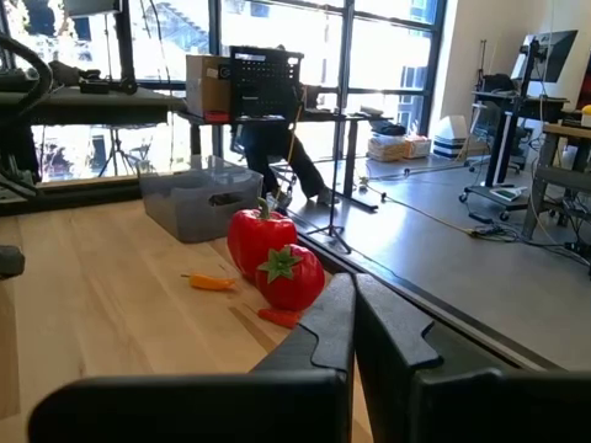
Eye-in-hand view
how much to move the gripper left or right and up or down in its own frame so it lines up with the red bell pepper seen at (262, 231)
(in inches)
left by 3.1 inches, down by 4.4 inches

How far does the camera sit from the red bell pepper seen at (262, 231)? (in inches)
~17.7 inches

